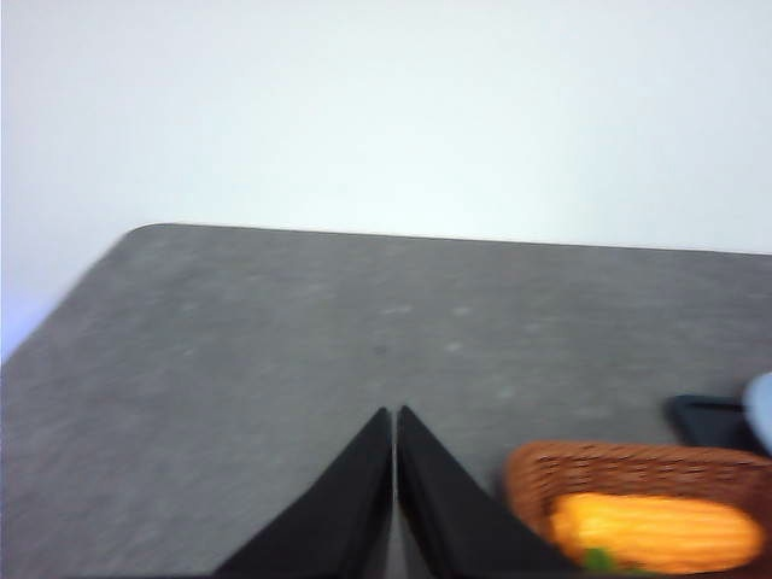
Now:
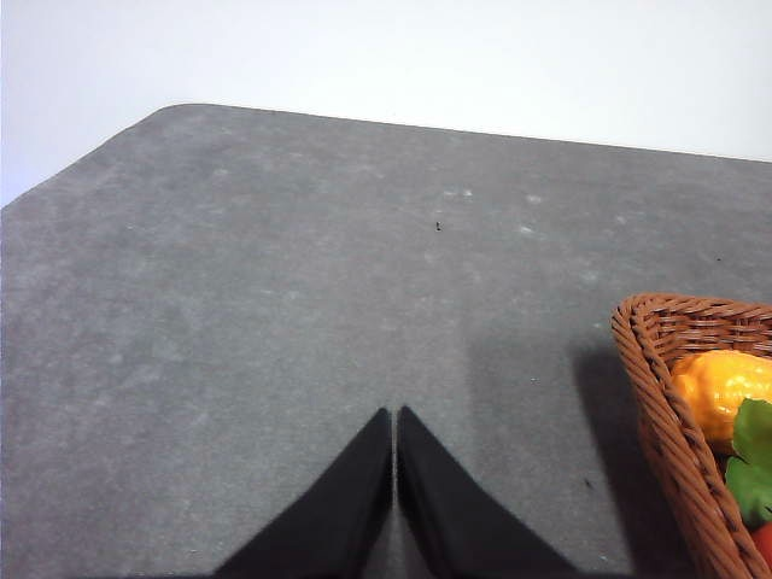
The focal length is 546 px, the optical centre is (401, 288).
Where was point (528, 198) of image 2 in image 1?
[457, 310]
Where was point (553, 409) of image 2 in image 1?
hidden
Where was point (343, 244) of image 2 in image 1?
[299, 378]
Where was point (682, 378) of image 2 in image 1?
[552, 519]
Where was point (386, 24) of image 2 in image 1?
[328, 154]
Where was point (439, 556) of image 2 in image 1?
on the gripper
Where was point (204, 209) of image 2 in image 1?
[176, 351]
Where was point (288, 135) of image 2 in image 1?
[246, 255]
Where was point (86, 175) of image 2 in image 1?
[67, 322]
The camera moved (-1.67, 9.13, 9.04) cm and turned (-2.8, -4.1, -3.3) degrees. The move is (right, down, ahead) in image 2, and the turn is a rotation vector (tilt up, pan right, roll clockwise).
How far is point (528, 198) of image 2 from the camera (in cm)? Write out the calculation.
In image 1: (457, 310)
Lens distortion: small
Without the rotation = (457, 310) rotated by (2.8, 4.1, 3.3) degrees = (496, 288)
Parallax in y = 288 − 198 = 90 px
Pixels from centre = 288 − 288 = 0 px
Depth = (focal length × move down − pixels from centre × move ahead) ÷ parallax = (546 × 9.13 − 0 × 9.04) ÷ 90 = (4984.98 − 0) ÷ 90 = 4984.98 ÷ 90 = 55.4 cm
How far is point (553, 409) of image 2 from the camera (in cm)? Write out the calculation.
In image 1: hidden, so can't triangulate
Depth ≈ 30.6 cm
